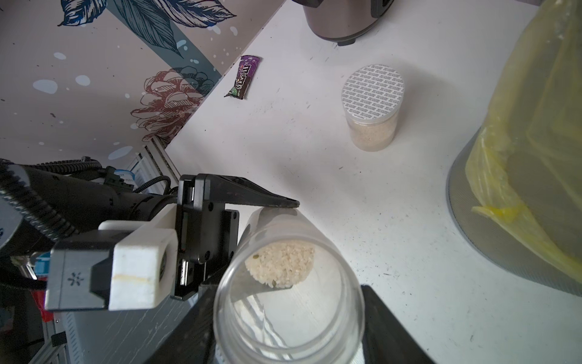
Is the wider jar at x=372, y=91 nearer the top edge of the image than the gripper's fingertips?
Yes.
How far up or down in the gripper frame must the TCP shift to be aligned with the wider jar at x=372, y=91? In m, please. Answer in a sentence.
The up/down offset of the wider jar at x=372, y=91 from the tool axis, in the gripper frame, is 0.062 m up.
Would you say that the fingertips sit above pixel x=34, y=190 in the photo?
No.
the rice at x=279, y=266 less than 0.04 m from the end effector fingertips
No.
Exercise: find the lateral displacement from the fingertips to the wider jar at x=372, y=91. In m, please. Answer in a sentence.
I need to move sideways to line up with the wider jar at x=372, y=91, and the move is 0.116 m right.
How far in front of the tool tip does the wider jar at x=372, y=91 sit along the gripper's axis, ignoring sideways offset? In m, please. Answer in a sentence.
The forward offset of the wider jar at x=372, y=91 from the gripper's fingertips along the tool axis is 0.251 m.
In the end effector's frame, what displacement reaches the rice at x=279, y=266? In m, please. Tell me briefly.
Shift 0.009 m left, 0.042 m down and 0.054 m forward.
